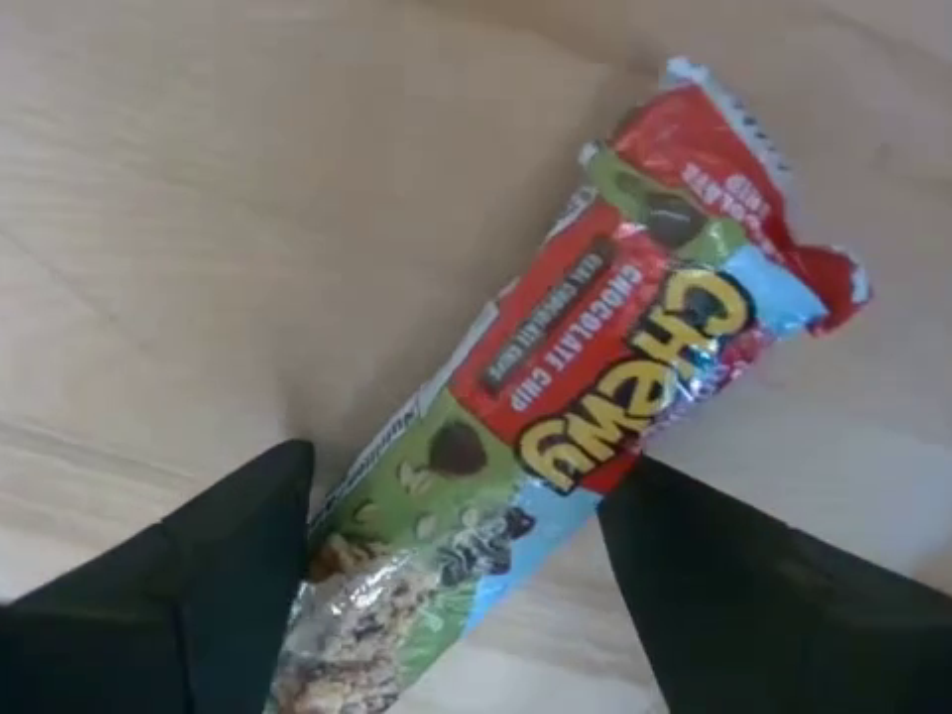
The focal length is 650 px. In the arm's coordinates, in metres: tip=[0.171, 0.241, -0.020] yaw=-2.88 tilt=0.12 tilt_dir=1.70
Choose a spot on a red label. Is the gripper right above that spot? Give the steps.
Red label: pixel (564, 425)
Where the gripper would land: (463, 465)
Offset right in the picture: about 0.010 m
Offset up in the picture: about 0.021 m
Picture right, in the arm's axes = (cos(yaw), sin(yaw)) = (cos(-2.88), sin(-2.88)) = (-0.966, -0.259)
Picture up, in the arm's axes = (-sin(yaw), cos(yaw)) = (0.259, -0.966)
Move = offset right * picture right + offset up * picture up = 0.010 * (-0.966, -0.259) + 0.021 * (0.259, -0.966) = (-0.004, -0.023) m
New position = tip + move = (0.171, 0.241) + (-0.004, -0.023) = (0.167, 0.218) m
Length of the move = sqrt((-0.004)^2 + (-0.023)^2) = 0.023 m
Lined up (within 0.02 m)? 0.023 >= 0.02, so no
